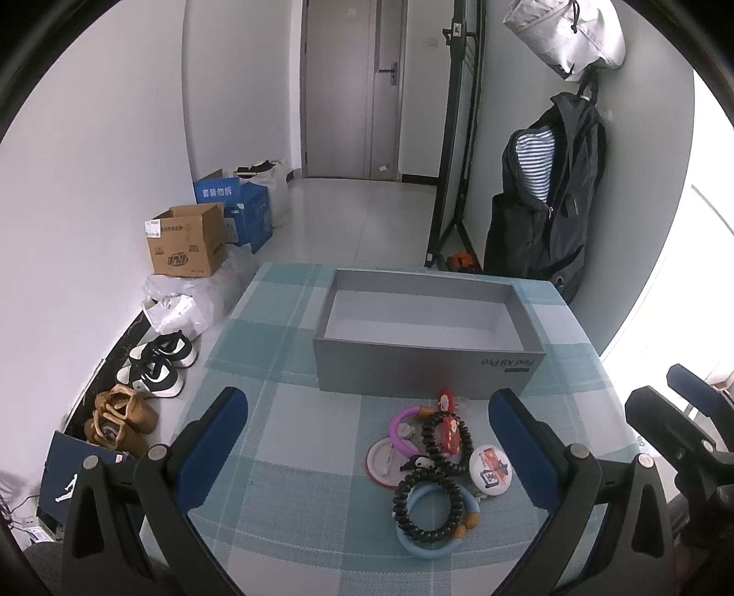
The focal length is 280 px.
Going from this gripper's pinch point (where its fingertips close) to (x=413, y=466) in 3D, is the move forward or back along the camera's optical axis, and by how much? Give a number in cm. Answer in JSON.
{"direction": "forward", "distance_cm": 4.2}

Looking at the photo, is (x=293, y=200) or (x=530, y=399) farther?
(x=293, y=200)

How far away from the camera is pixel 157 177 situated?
0.750 m

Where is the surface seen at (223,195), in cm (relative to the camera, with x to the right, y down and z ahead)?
(-61.4, -50.1, 102.2)

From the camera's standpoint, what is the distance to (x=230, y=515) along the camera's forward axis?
0.140 metres

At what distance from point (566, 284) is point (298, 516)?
520 mm

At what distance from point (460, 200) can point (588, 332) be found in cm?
119.3

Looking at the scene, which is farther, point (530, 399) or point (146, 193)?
point (146, 193)

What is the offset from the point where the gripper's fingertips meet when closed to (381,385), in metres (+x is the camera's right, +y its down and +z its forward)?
(0.012, 0.024, 0.091)

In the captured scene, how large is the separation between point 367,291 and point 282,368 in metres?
0.110

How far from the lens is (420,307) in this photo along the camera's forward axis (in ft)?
0.934

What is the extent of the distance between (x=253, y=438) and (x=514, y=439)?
0.186m

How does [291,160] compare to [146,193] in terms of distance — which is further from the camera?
[291,160]

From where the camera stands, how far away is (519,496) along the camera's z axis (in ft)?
0.510

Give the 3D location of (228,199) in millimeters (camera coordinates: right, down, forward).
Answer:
(-592, -483, 1035)

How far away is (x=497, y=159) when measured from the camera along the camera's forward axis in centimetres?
92.7

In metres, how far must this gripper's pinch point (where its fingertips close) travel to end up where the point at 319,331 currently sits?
0.089

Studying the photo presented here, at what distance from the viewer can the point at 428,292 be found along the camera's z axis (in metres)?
0.275

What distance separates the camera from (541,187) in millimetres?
374

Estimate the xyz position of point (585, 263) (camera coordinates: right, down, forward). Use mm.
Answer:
(423, -94, 420)

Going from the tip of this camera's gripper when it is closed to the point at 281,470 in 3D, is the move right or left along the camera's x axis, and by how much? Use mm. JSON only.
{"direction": "left", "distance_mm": 61}

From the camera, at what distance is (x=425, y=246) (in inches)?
52.66

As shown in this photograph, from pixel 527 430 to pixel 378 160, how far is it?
247.4 cm

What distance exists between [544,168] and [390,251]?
94.5 cm

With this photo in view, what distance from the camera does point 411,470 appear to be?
0.580ft

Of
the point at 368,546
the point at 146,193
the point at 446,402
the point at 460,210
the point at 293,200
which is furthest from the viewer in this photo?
the point at 293,200

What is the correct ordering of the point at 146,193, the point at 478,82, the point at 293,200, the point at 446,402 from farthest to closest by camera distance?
the point at 293,200 > the point at 478,82 > the point at 146,193 > the point at 446,402
